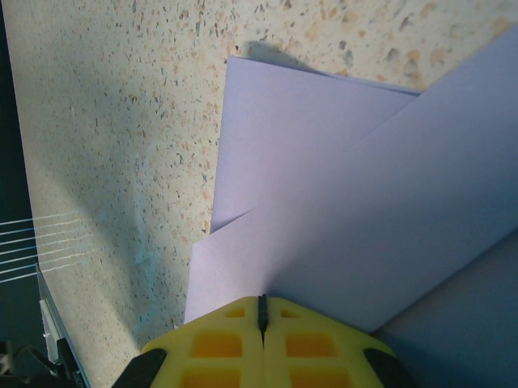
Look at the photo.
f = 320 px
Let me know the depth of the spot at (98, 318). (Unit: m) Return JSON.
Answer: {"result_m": 0.273}
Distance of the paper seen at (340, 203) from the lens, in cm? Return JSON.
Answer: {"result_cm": 7.3}
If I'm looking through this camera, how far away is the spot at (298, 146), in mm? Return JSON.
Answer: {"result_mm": 80}
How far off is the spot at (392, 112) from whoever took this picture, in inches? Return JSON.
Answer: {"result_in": 2.4}
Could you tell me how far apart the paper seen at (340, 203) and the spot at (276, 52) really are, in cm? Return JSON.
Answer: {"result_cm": 4.2}
